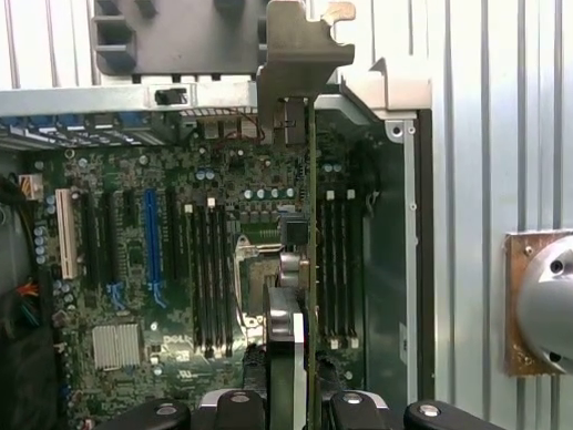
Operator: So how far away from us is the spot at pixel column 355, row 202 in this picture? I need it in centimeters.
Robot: The depth is 43.8 centimeters.
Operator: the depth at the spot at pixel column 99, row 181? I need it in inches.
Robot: The depth is 16.4 inches.
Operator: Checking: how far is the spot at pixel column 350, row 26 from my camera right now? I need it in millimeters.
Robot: Around 452 millimeters.
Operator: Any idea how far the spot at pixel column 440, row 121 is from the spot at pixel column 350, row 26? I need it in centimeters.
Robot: I get 13.5 centimeters.
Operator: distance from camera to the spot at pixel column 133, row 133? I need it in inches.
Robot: Its depth is about 13.1 inches.
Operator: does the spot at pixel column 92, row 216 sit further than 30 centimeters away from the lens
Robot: yes
